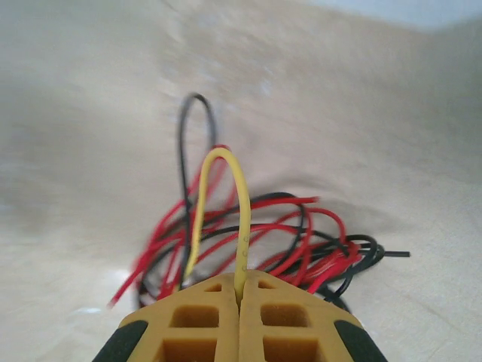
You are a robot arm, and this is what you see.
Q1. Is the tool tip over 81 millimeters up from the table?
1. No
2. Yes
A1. 2.

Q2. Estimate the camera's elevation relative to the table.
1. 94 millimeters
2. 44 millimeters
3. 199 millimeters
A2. 3.

